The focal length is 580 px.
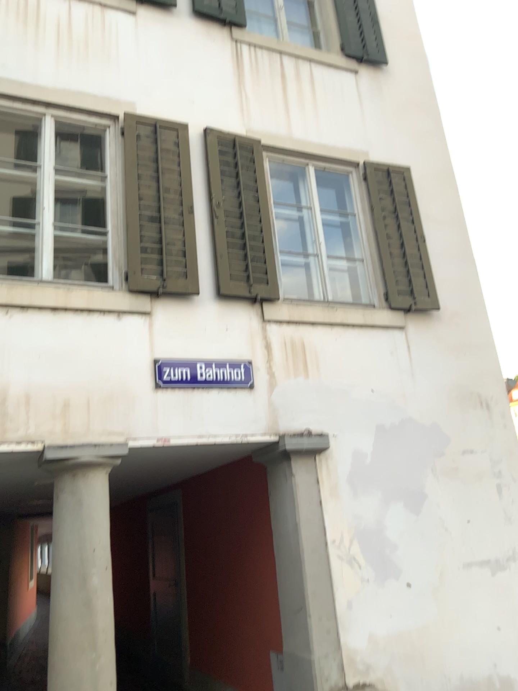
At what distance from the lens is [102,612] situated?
3410 millimetres

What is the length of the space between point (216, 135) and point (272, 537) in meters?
3.37

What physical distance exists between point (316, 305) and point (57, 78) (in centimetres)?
277

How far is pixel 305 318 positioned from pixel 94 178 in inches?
78.6

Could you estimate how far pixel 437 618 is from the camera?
431 cm

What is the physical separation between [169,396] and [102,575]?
120 centimetres

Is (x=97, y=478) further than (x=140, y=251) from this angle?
No

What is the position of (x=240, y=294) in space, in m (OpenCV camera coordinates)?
(-0.16, -0.38, 4.49)

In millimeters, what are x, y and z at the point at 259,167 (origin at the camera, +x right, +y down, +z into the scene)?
(-9, -1527, 4996)

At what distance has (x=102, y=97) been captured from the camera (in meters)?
4.59

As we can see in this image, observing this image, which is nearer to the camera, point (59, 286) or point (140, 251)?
point (59, 286)

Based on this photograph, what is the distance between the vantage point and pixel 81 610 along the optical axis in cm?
339

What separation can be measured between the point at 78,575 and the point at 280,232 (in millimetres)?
3085

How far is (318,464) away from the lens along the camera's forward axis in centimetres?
428

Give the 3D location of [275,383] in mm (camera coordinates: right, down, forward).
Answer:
(116, 303, 4402)

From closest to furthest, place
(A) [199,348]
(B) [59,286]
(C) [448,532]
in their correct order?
(B) [59,286]
(A) [199,348]
(C) [448,532]

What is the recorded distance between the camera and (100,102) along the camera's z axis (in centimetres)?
455

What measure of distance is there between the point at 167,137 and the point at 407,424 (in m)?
3.06

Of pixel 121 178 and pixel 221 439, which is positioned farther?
pixel 121 178

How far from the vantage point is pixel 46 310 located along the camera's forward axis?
3852 mm

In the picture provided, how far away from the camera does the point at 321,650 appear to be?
3.84m

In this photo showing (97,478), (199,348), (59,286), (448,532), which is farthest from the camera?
(448,532)

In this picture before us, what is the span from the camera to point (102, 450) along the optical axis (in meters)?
3.69
